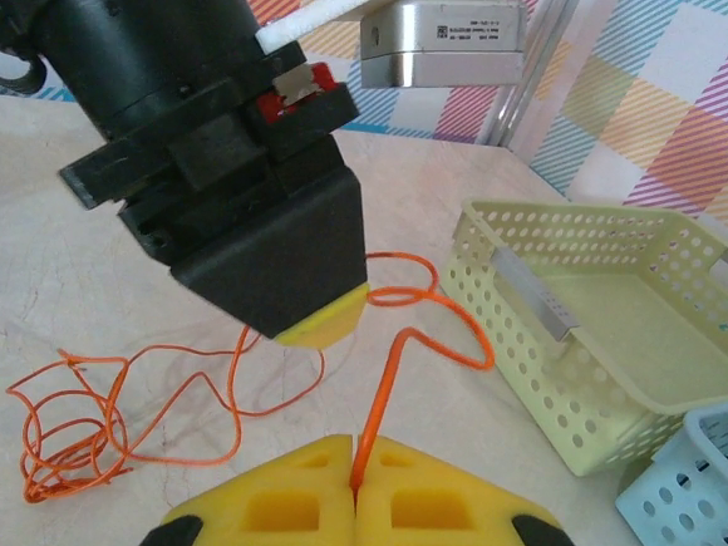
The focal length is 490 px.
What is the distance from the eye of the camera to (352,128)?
0.74 metres

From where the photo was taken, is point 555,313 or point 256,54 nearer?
point 256,54

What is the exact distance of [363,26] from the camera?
159 mm

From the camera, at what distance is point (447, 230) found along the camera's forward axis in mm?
524

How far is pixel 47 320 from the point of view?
0.958ft

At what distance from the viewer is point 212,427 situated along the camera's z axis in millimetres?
270

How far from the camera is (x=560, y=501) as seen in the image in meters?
0.30

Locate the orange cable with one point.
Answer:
[72, 433]

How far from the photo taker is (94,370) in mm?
276

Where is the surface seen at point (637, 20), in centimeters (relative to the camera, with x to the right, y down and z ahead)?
(34.7, -32.1, 63.6)

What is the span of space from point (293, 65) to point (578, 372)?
0.26 meters

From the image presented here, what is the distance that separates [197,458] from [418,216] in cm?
34.8

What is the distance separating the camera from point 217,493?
2.73 inches

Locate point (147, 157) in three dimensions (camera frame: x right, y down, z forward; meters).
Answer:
(-0.047, -0.025, 0.104)

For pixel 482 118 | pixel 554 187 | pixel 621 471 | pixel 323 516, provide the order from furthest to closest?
1. pixel 482 118
2. pixel 554 187
3. pixel 621 471
4. pixel 323 516

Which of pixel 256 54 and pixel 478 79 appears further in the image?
pixel 478 79

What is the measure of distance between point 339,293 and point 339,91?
62 mm

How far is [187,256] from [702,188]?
620 millimetres
